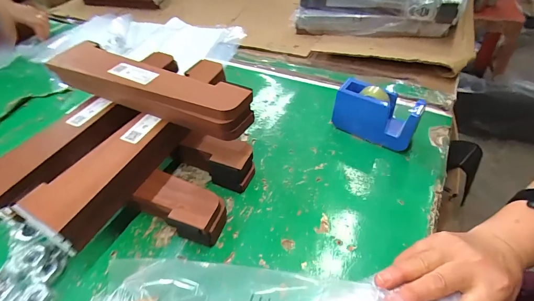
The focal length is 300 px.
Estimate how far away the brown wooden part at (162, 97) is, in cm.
44.0
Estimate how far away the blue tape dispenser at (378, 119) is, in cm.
48.2
